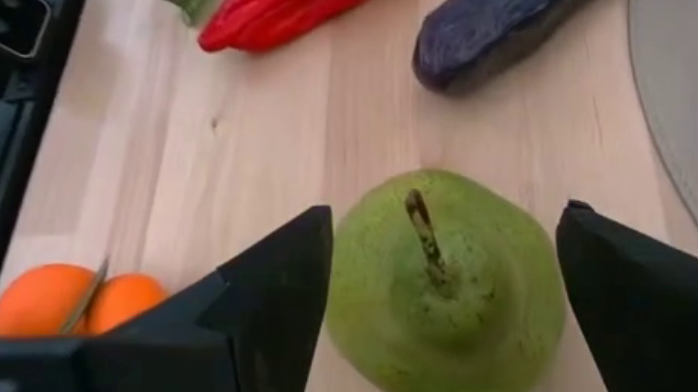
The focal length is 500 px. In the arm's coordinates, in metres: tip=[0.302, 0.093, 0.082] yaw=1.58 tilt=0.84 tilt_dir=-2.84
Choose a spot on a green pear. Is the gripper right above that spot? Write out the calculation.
Green pear: pixel (440, 274)
Going straight down, the gripper lands at: (455, 232)
Offset right in the image ~ -0.002 m
Offset up in the image ~ -0.010 m
Image right, in the arm's axes = (cos(yaw), sin(yaw)) = (cos(1.58), sin(1.58)) = (-0.009, 1.000)
Image up, in the arm's axes = (-sin(yaw), cos(yaw)) = (-1.000, -0.009)
Move = offset right * image right + offset up * image up = -0.002 * (-0.009, 1.000) + (-0.010) * (-1.000, -0.009) = (0.010, -0.002) m
Target = tip + move = (0.302, 0.093) + (0.010, -0.002) = (0.312, 0.091) m
Length of the move = sqrt(0.010**2 + (-0.002)**2) = 0.010 m
Lined up (within 0.02 m)? 0.010 < 0.02, so yes
